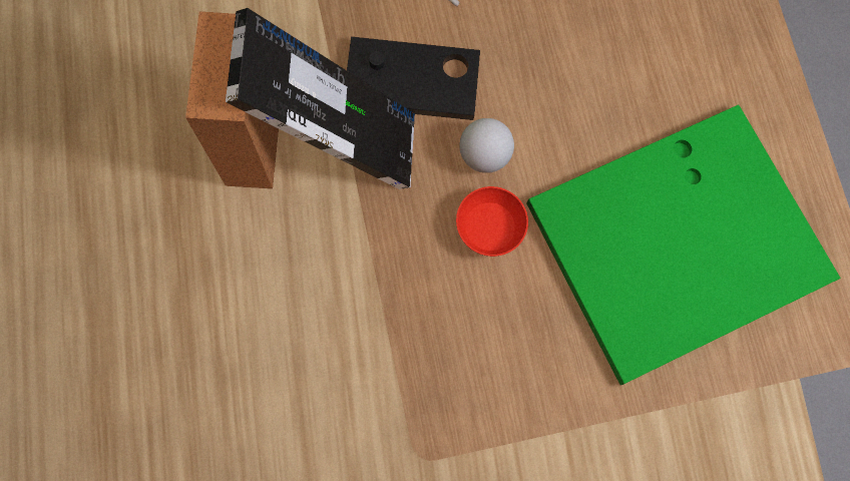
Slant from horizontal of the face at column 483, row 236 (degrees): 0 deg
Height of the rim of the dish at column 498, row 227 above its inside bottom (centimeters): 1.7cm
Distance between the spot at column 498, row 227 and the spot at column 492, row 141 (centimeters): 7.3cm
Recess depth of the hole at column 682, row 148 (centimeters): 0.7cm
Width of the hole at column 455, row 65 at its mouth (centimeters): 2.2cm
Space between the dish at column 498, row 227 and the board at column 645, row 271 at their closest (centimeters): 0.9cm
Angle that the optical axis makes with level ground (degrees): 76 deg
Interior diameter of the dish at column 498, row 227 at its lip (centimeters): 5.6cm
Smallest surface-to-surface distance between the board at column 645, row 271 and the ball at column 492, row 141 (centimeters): 3.3cm
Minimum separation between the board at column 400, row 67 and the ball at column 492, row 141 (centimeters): 1.2cm
